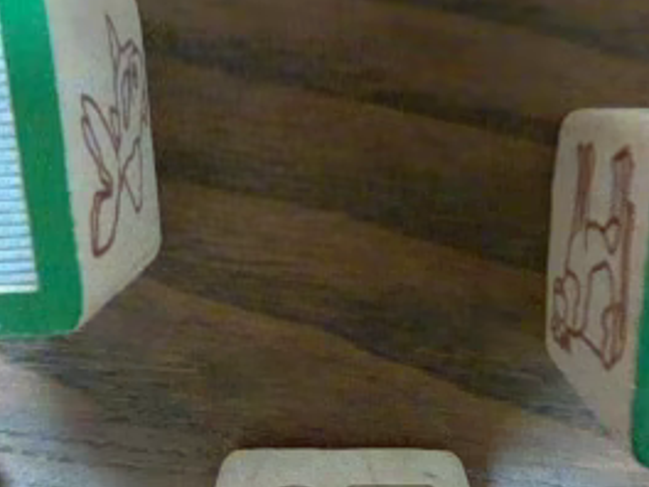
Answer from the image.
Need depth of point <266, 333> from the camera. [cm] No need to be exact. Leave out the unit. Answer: 10
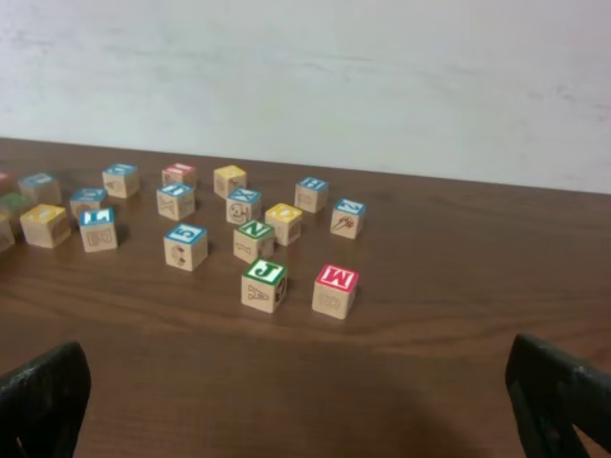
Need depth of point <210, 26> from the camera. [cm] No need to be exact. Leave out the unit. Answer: 53
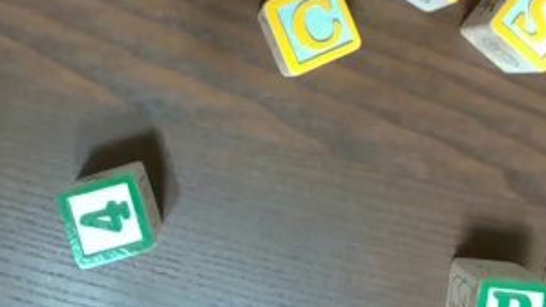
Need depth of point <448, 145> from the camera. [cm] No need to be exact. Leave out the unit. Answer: 26
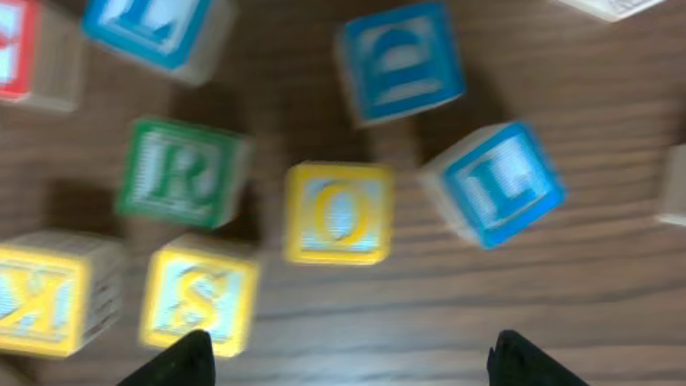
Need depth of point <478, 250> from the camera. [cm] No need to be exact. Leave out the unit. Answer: 17
